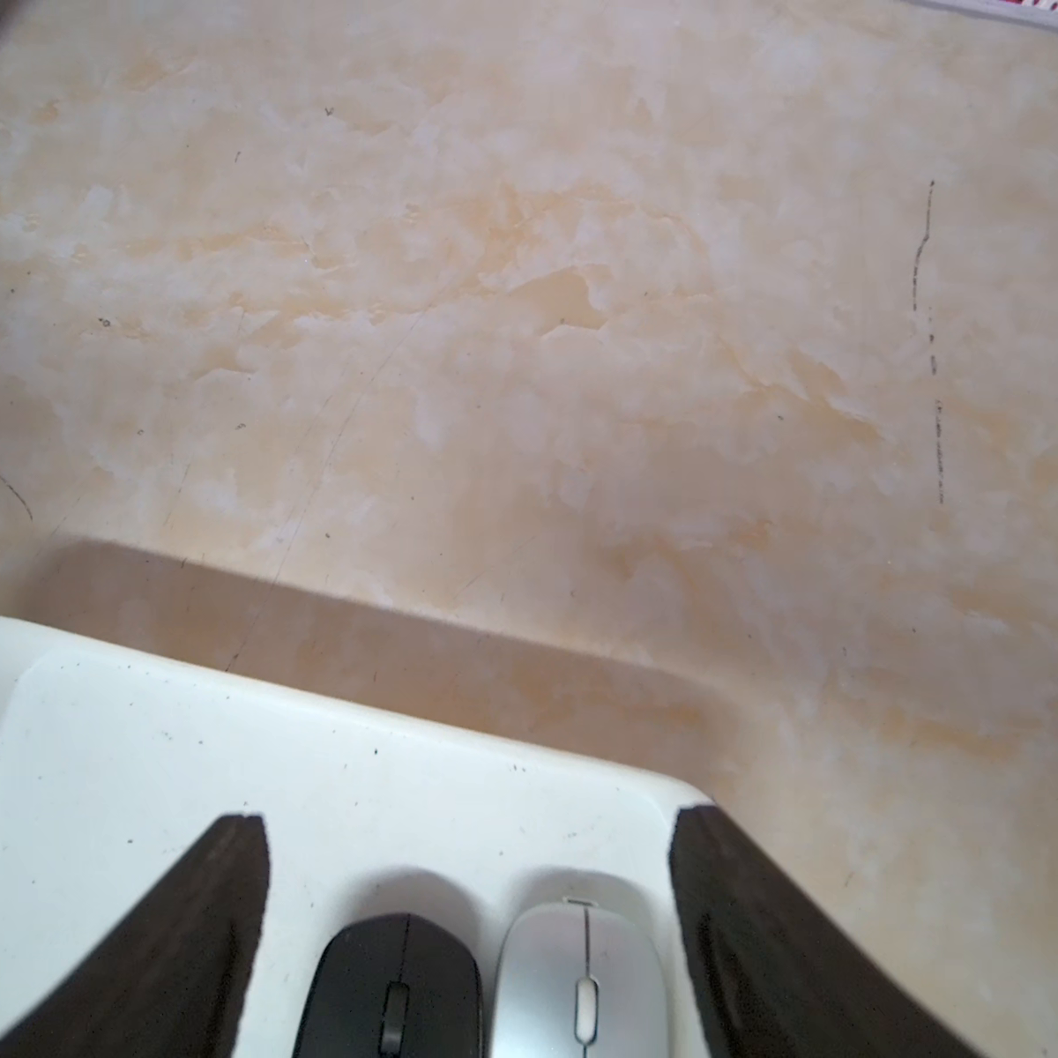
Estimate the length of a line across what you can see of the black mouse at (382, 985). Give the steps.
Real size ~ 5.2 cm
Endpoints: (311, 985), (480, 985)
Size in the image = 480 - 311 = 169 px
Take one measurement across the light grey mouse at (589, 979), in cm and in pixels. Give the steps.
Real size ~ 5.3 cm
Endpoints: (497, 979), (663, 979)
Size in the image = 663 - 497 = 166 px
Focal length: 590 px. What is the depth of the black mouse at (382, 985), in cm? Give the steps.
Distance from the camera = focal length * real size / size in the image = 590 * 5.2 / 169 = 18.2 cm
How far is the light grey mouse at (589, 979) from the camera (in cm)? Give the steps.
Distance from the camera = focal length * real size / size in the image = 590 * 5.3 / 166 = 18.8 cm
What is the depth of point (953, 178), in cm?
28.0
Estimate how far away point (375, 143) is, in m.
0.283
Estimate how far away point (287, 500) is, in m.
0.244
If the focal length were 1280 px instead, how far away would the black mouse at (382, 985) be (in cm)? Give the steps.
Distance from the camera = focal length * real size / size in the image = 1280 * 5.2 / 169 = 39.4 cm
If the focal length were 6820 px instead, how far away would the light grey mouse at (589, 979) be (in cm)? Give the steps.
Distance from the camera = focal length * real size / size in the image = 6820 * 5.3 / 166 = 217.7 cm
